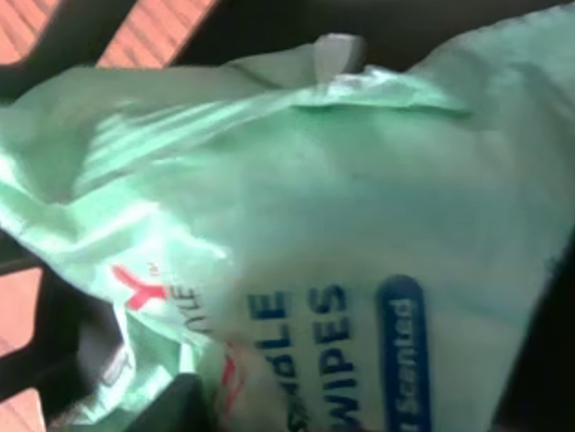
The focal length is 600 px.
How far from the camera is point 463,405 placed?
76mm

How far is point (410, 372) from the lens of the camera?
77 mm

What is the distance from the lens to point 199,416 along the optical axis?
85 mm

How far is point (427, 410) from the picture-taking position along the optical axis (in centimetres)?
7.5
